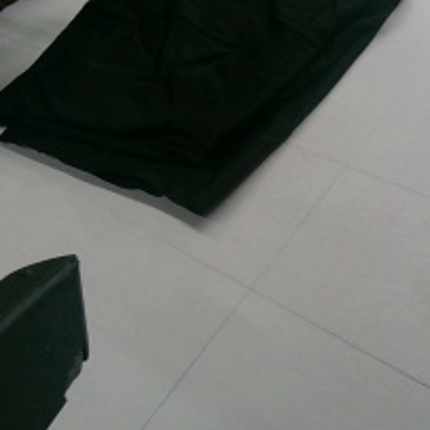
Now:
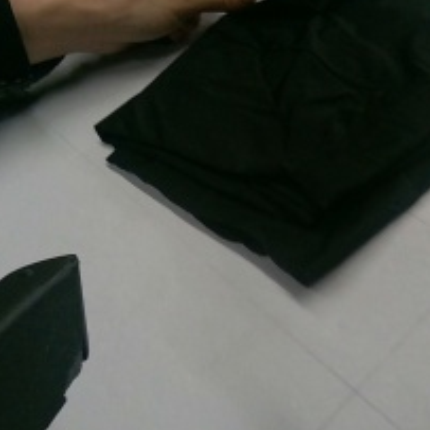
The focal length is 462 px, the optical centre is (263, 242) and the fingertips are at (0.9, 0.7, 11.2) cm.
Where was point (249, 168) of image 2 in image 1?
[138, 125]
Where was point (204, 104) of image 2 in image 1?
[89, 76]
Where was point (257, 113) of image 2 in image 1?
[140, 78]
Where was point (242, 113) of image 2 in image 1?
[126, 79]
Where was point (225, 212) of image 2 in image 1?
[121, 166]
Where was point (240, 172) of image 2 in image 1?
[129, 129]
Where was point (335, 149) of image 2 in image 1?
[215, 98]
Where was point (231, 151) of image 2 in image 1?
[120, 113]
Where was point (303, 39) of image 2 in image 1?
[176, 5]
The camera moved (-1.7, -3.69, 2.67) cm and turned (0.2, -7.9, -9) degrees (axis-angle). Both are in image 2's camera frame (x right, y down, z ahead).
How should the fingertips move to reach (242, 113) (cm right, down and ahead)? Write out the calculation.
Same point in image 1: (126, 79)
Lens distortion: small
Without the rotation = (126, 79) rotated by (-0.2, 7.9, 9) degrees = (219, 71)
Parallax in y = 71 − 113 = -42 px
Pixels from centre = 71 − 242 = -171 px
Depth = (focal length × move down − pixels from centre × move ahead) / parallax = (462 × (-3.69) − (-171) × 2.67) / (-42) = (-1704.78 − (-456.57)) / (-42) = -1248.21 / (-42) = 29.7 cm
Right of the camera = (x − centre x) × depth / focal length = (242 − 263) × 29.7 / 462 = -1.3 cm
Down from the camera = (y − centre y) × depth / focal length = (113 − 242) × 29.7 / 462 = -8.3 cm
Offset = (right, down, depth) − fingertips = (-1.3, -8.3, 29.7) − (0.9, 0.7, 11.2) = (-2.2, -9.0, 18.5) cm
If I closed now, would that point be between the fingertips? no
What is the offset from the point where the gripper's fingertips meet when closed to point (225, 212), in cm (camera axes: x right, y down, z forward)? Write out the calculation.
Same point in image 1: (121, 166)
Lens distortion: small
Without the rotation = (121, 166) rotated by (-0.2, 7.9, 9) degrees = (201, 154)
Parallax in y = 154 − 212 = -58 px
Pixels from centre = 154 − 242 = -88 px
Depth = (focal length × move down − pixels from centre × move ahead) / parallax = (462 × (-3.69) − (-88) × 2.67) / (-58) = (-1704.78 − (-234.96)) / (-58) = -1469.82 / (-58) = 25.3 cm
Right of the camera = (x − centre x) × depth / focal length = (225 − 263) × 25.3 / 462 = -2.1 cm
Down from the camera = (y − centre y) × depth / focal length = (212 − 242) × 25.3 / 462 = -1.6 cm
Offset = (right, down, depth) − fingertips = (-2.1, -1.6, 25.3) − (0.9, 0.7, 11.2) = (-3.0, -2.3, 14.1) cm
If I closed now, would that point be between the fingertips? no
